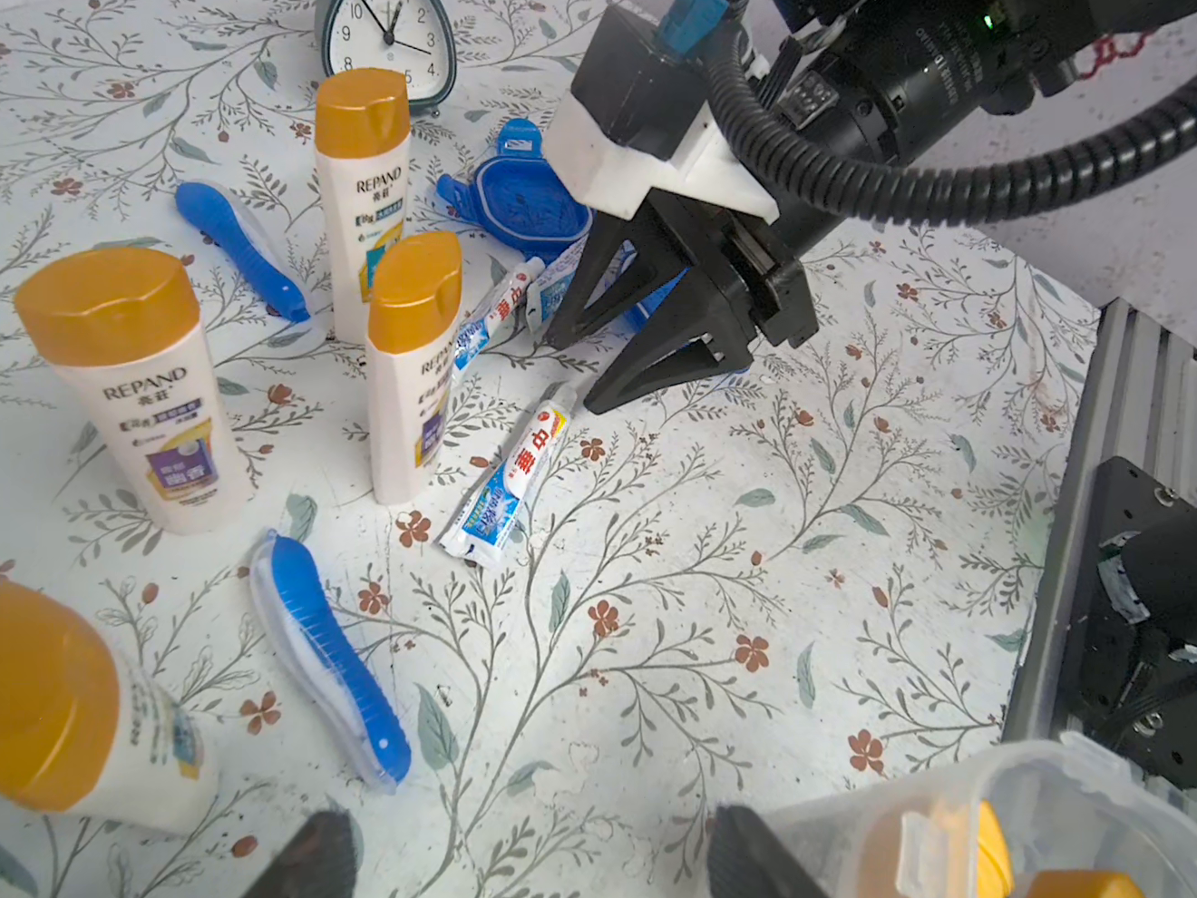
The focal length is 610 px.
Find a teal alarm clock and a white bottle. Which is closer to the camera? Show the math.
Teal alarm clock: at (382, 14), depth ≈ 37.4 cm
White bottle: at (364, 97), depth ≈ 23.1 cm
Compare the depths: 23.1 < 37.4
Closer: white bottle
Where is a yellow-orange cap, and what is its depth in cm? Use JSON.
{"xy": [110, 305], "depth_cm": 16.4}
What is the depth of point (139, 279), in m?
0.169
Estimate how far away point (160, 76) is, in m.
0.384
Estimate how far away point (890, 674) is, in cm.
29.3
